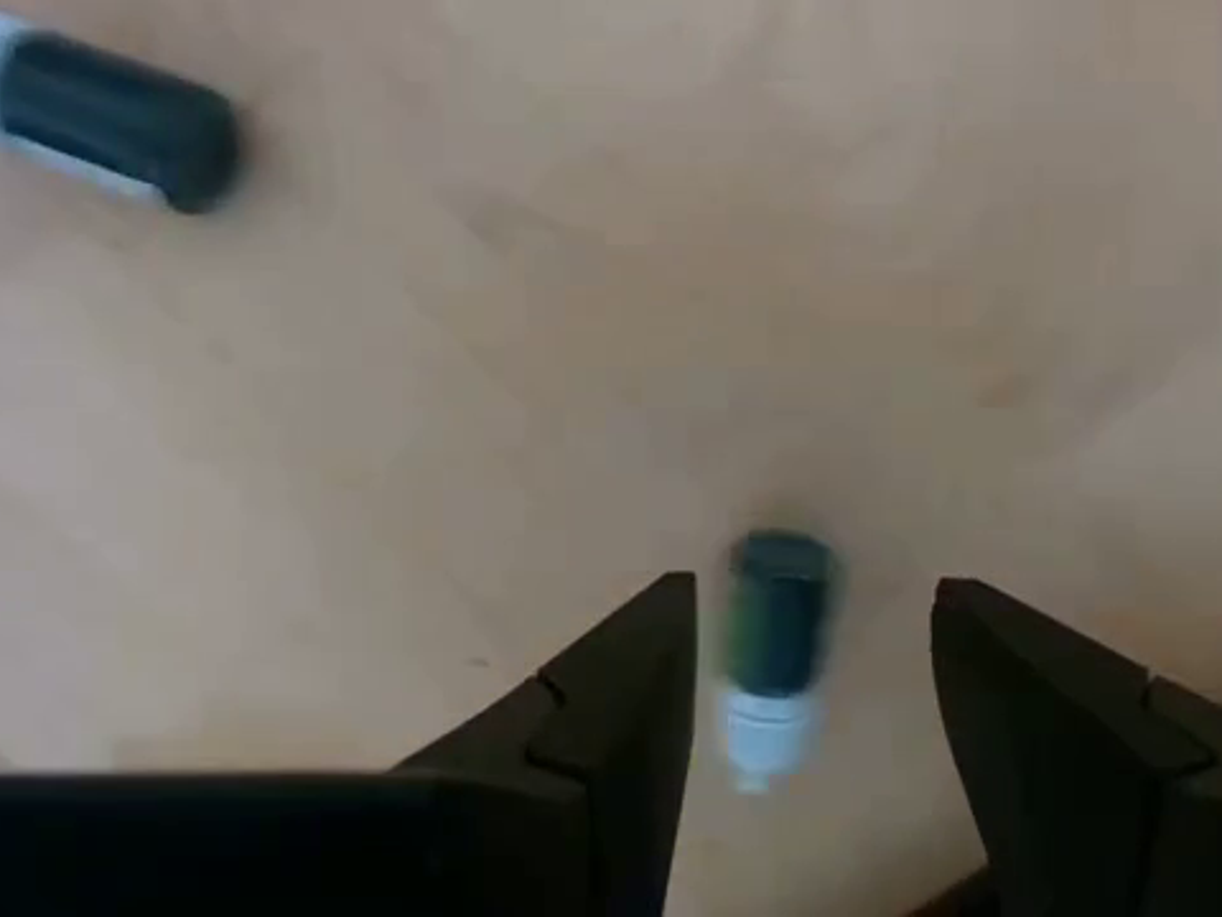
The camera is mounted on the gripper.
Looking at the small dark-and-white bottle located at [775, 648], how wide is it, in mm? 18
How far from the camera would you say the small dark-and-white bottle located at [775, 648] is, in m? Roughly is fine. 0.15
